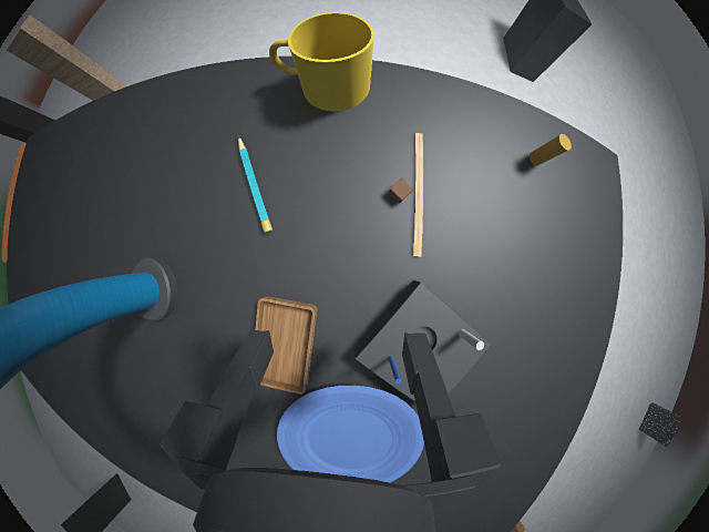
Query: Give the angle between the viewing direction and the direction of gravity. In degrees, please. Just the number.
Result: 1
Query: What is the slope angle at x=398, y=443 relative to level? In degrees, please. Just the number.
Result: 21
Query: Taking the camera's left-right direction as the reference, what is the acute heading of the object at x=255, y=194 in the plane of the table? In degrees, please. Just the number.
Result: 69
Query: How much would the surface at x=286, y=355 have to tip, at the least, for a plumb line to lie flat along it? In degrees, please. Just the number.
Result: 90
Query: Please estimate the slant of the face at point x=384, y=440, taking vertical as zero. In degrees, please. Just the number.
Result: 90
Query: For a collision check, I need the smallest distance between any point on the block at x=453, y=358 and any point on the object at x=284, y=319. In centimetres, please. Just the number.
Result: 5
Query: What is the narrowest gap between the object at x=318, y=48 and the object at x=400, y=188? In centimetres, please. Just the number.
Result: 12
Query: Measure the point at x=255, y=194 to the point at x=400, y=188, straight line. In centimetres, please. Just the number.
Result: 17
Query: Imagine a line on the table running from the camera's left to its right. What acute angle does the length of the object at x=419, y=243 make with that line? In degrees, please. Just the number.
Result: 87
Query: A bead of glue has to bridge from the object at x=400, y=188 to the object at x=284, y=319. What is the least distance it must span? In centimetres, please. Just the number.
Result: 16
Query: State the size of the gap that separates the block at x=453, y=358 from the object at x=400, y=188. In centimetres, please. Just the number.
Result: 9
